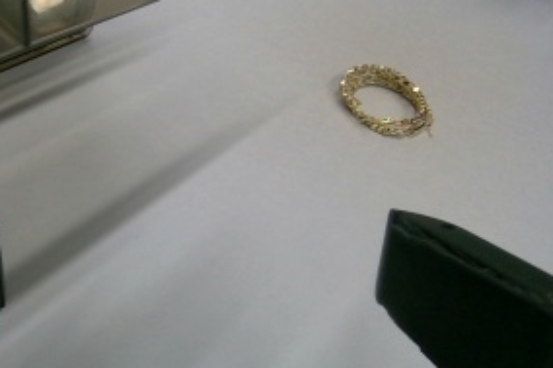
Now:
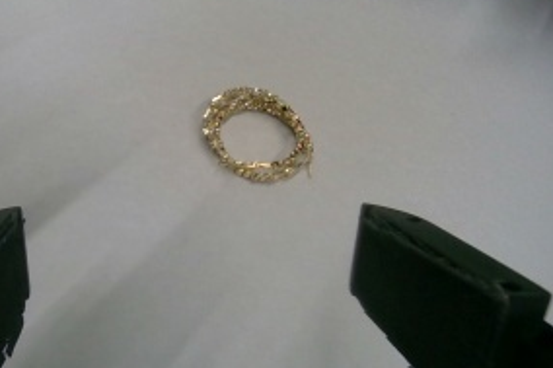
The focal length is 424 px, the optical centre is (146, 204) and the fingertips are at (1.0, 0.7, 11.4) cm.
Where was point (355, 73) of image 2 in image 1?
[459, 63]
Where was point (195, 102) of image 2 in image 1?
[329, 75]
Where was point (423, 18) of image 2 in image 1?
[512, 26]
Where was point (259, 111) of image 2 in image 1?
[384, 85]
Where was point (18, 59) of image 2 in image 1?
[188, 33]
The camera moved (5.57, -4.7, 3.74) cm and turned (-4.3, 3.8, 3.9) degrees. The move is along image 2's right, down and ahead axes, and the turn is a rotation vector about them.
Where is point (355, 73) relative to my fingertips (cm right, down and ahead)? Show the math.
Match in image 1: (459, 63)
Lens distortion: small
With the camera's turn undone = (459, 63) rotated by (4.3, -3.8, -3.9) degrees = (415, 14)
Parallax in x = 415 - 355 = 60 px
Pixels from centre = 415 - 146 = 269 px
Depth = (focal length · move right - pixels from centre · move ahead) / parallax = (424 · 5.57 - 269 · 3.74) / 60 = (2361.68 - 1006.06) / 60 = 1355.62 / 60 = 22.6 cm
Right of the camera ≈ 11.2 cm
Down from the camera ≈ -7.1 cm
From the fingertips = (right, down, depth) - fingertips = (11.2, -7.1, 22.6) - (1.0, 0.7, 11.4) = (10.2, -7.8, 11.2) cm
Between the fingers? no
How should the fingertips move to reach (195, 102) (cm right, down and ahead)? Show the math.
Match in image 1: (329, 75)
Lens distortion: small
With the camera's turn undone = (329, 75) rotated by (4.3, -3.8, -3.9) degrees = (291, 32)
Parallax in x = 291 - 195 = 96 px
Pixels from centre = 291 - 146 = 145 px
Depth = (focal length · move right - pixels from centre · move ahead) / parallax = (424 · 5.57 - 145 · 3.74) / 96 = (2361.68 - 542.3) / 96 = 1819.38 / 96 = 19.0 cm
Right of the camera = (x - centre x) · depth / focal length = (195 - 146) · 19.0 / 424 = 2.2 cm
Down from the camera = (y - centre y) · depth / focal length = (102 - 204) · 19.0 / 424 = -4.6 cm
From the fingertips = (right, down, depth) - fingertips = (2.2, -4.6, 19.0) - (1.0, 0.7, 11.4) = (1.2, -5.3, 7.6) cm
Between the fingers? no
